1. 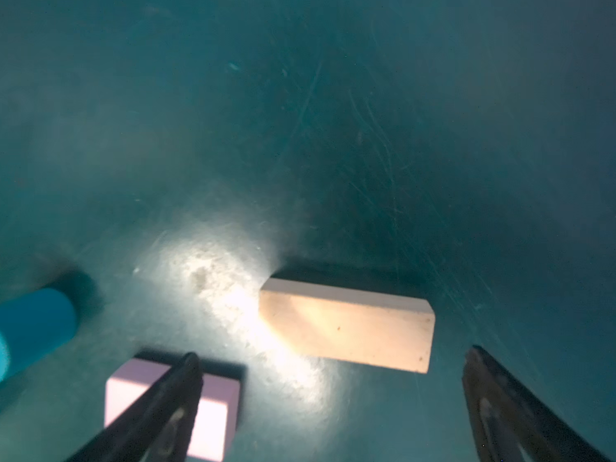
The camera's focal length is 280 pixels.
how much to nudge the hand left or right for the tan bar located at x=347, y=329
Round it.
1 centimeter to the right
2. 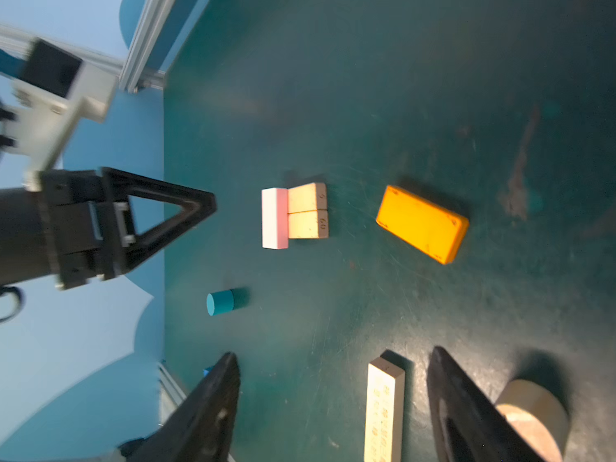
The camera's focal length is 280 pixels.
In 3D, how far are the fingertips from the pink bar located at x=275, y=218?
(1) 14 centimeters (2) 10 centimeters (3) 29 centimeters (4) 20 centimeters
(4) 20 centimeters
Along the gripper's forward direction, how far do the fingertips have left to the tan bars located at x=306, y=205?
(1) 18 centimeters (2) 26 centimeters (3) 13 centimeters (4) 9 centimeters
(1) 18 centimeters
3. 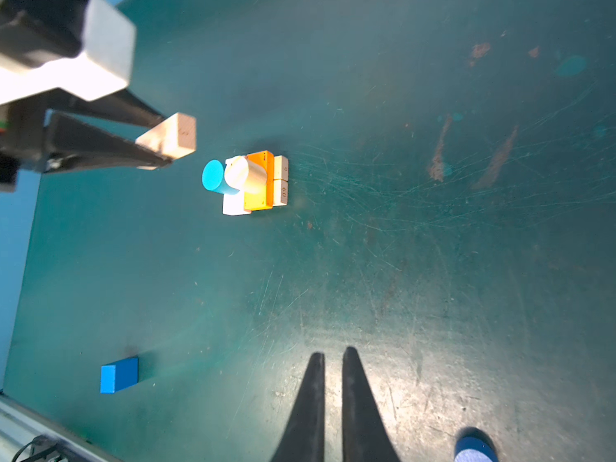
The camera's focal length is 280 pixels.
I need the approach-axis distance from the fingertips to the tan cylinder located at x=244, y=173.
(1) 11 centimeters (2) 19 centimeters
(2) 19 centimeters
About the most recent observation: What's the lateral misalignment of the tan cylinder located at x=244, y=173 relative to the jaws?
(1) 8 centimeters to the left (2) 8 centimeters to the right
(1) 8 centimeters to the left
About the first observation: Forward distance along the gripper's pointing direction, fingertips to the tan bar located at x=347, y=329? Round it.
2 centimeters
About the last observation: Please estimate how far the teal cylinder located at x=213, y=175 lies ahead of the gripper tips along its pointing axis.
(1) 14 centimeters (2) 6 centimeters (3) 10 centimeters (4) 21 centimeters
(4) 21 centimeters
